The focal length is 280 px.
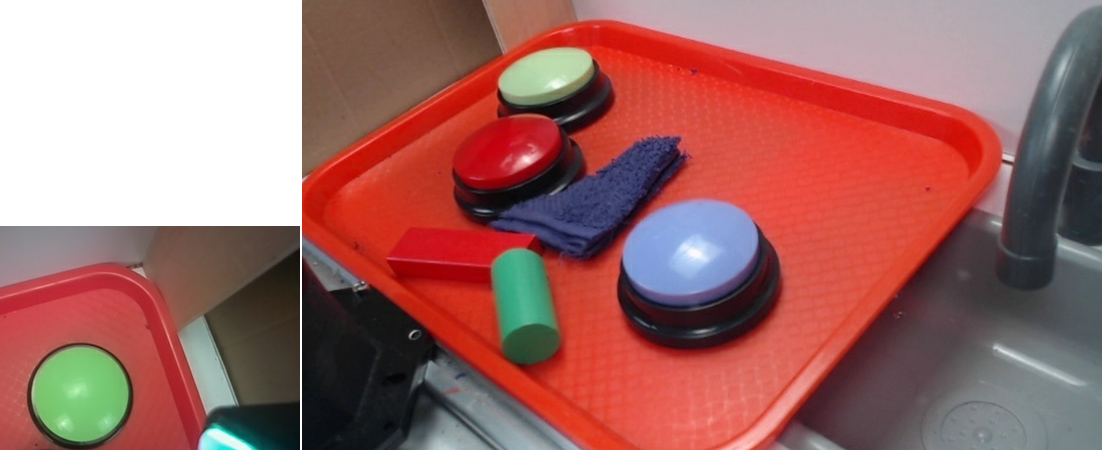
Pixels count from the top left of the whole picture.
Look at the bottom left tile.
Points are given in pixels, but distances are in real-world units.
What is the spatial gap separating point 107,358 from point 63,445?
0.077 meters

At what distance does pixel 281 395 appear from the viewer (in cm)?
22.6

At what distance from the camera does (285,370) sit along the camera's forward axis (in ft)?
0.706

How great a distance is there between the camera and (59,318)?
0.249 meters

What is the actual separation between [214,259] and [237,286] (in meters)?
0.024

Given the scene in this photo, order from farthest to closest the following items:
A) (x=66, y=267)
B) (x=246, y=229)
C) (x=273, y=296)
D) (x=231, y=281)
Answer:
(x=66, y=267) > (x=273, y=296) > (x=231, y=281) > (x=246, y=229)

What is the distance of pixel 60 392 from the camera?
19.7 centimetres

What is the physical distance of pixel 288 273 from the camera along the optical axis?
190mm

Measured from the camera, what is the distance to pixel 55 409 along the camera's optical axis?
7.61 inches

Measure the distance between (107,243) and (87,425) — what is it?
0.149 meters

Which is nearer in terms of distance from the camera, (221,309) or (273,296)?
(273,296)

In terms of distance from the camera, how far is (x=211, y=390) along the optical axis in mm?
272

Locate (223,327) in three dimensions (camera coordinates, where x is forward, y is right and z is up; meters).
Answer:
(0.268, 0.068, 0.009)

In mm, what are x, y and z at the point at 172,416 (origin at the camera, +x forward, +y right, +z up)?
(250, 21, -70)

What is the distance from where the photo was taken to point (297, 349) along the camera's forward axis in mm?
200

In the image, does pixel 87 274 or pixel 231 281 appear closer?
pixel 231 281
